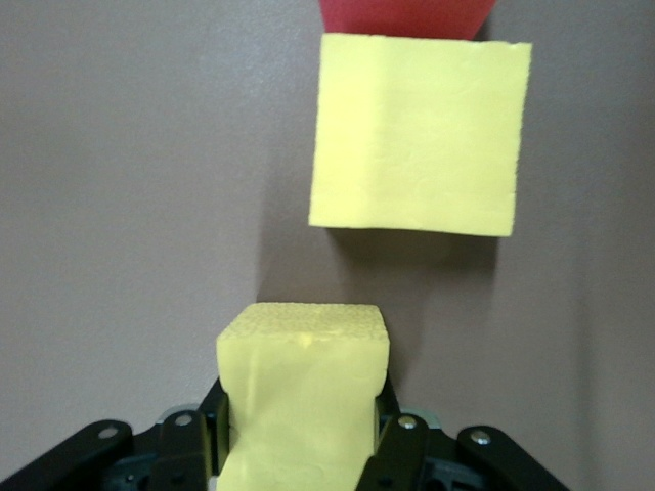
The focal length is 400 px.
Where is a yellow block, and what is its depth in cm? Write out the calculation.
Pixel: (420, 123)
Edge pixels: (318, 127), (519, 141)
Size in pixels = √((519 − 318)² + (141 − 127)²) = 201 px
Physical size ≈ 6.2 cm
Depth = focal length × physical size ÷ size in pixels = 400 × 6.2 ÷ 201 = 12.3 cm
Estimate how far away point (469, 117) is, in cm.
12.1
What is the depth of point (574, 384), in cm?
17.9
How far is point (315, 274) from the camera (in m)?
0.18
